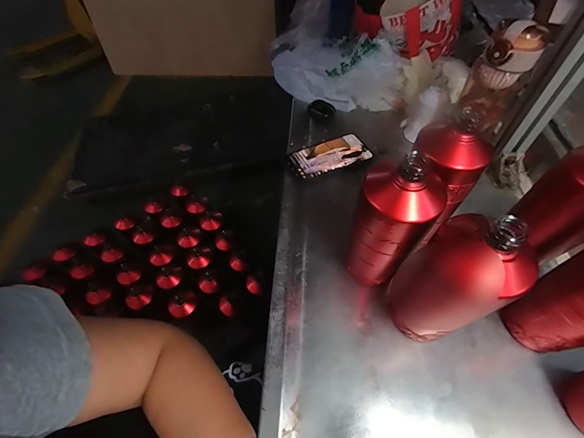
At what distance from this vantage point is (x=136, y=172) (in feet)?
4.86

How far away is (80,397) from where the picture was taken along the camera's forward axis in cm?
21.6

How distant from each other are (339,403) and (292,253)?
0.20 meters

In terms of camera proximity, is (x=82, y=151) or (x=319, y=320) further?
(x=82, y=151)

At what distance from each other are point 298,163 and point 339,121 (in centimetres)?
17.8

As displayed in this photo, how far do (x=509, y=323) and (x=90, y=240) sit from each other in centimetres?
116.2

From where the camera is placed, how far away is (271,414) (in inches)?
13.36

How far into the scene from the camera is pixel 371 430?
336 mm

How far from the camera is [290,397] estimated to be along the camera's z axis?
1.153 feet

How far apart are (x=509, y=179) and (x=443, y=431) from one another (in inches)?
17.05

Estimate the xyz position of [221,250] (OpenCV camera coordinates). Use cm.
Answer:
(-23.5, 10.4, 98.9)

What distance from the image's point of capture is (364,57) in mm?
663

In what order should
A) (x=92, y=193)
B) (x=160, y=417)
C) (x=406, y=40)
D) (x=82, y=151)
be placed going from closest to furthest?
1. (x=160, y=417)
2. (x=406, y=40)
3. (x=92, y=193)
4. (x=82, y=151)

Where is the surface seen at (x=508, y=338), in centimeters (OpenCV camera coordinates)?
(28.3, 15.7, 38.9)

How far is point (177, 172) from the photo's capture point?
5.014 ft

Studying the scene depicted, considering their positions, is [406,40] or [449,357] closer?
[449,357]

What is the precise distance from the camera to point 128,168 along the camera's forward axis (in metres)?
1.53

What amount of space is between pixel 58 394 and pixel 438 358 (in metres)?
0.39

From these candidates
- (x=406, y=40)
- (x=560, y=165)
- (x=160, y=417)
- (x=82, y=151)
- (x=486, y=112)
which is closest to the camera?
(x=160, y=417)

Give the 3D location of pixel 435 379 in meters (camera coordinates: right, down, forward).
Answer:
(0.174, 0.195, 0.363)

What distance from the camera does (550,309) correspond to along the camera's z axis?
12.96 inches

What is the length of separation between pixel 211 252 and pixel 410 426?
0.79 meters

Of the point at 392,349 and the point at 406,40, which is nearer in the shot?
the point at 392,349
